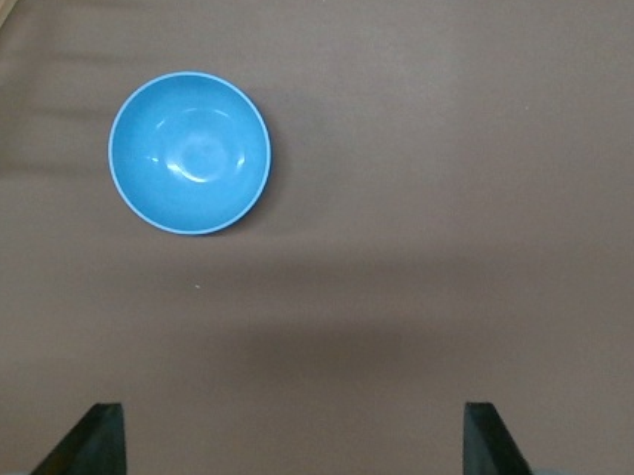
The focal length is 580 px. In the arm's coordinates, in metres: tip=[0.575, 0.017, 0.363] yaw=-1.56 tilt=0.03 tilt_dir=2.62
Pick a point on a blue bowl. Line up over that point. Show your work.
Blue bowl: at (190, 147)
Spot straight below the gripper: (327, 220)
Offset right in the image ≈ -0.122 m
Offset up in the image ≈ 0.070 m
Image right, in the arm's axes = (cos(yaw), sin(yaw)) = (cos(-1.56), sin(-1.56)) = (0.011, -1.000)
Image up, in the arm's axes = (-sin(yaw), cos(yaw)) = (1.000, 0.011)
Move = offset right × image right + offset up × image up = -0.122 × (0.011, -1.000) + 0.070 × (1.000, 0.011) = (0.069, 0.123) m
New position = tip + move = (0.575, 0.017) + (0.069, 0.123) = (0.644, 0.140) m
Distance to move = √(0.069² + 0.123²) = 0.141 m
Lined up already (within 0.02 m)? 0.141 ≥ 0.02, so no
